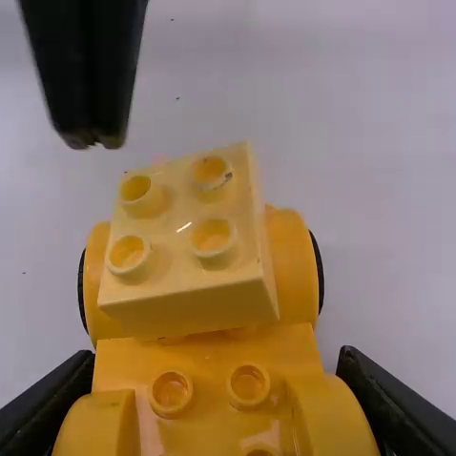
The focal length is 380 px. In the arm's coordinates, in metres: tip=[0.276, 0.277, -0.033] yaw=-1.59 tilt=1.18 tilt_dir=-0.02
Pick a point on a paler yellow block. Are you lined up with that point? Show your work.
Paler yellow block: at (188, 269)
Where the gripper would land if lowered vertically: (216, 370)
Offset right in the picture ≈ -0.005 m
Offset up in the picture ≈ 0.005 m
Picture right, in the arm's axes = (cos(yaw), sin(yaw)) = (cos(-1.59), sin(-1.59)) = (-0.019, -1.000)
Picture up, in the arm's axes = (-sin(yaw), cos(yaw)) = (1.000, -0.019)
Move = offset right · picture right + offset up · picture up = -0.005 · (-0.019, -1.000) + 0.005 · (1.000, -0.019) = (0.005, 0.005) m
Goal = tip + move = (0.276, 0.277) + (0.005, 0.005) = (0.281, 0.282) m
Length of the move = √(0.005² + 0.005²) = 0.007 m
Lined up (within 0.02 m)? 0.007 < 0.02, so yes
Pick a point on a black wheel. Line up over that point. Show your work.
Black wheel: at (315, 247)
Where the gripper would land if lowered vertically: (216, 370)
Offset right in the picture ≈ 0.026 m
Offset up in the picture ≈ 0.023 m
Picture right, in the arm's axes = (cos(yaw), sin(yaw)) = (cos(-1.59), sin(-1.59)) = (-0.019, -1.000)
Picture up, in the arm's axes = (-sin(yaw), cos(yaw)) = (1.000, -0.019)
Move = offset right · picture right + offset up · picture up = 0.026 · (-0.019, -1.000) + 0.023 · (1.000, -0.019) = (0.023, -0.026) m
Goal = tip + move = (0.276, 0.277) + (0.023, -0.026) = (0.299, 0.251) m
Length of the move = √(0.023² + (-0.026)²) = 0.035 m
Already lined up (within 0.02 m)? 0.035 ≥ 0.02, so no
